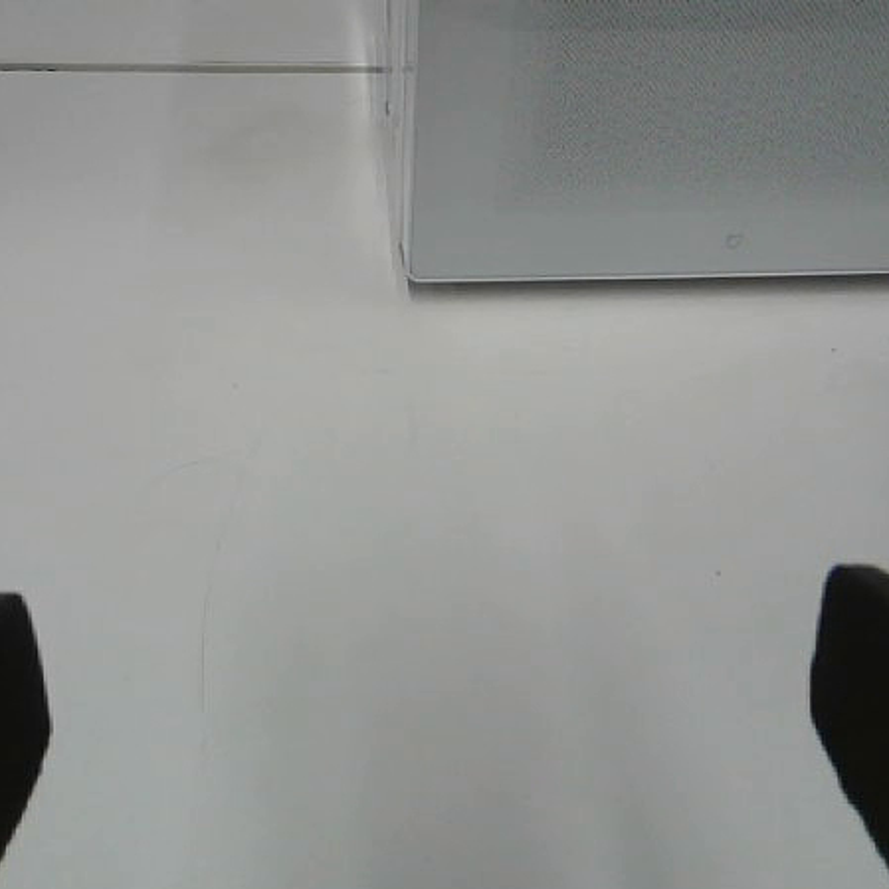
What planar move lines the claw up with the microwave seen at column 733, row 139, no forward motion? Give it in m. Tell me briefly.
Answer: Approximately 0.152m to the right and 0.036m up.
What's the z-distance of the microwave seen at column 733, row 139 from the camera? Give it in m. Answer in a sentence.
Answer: I'd say 0.479m.
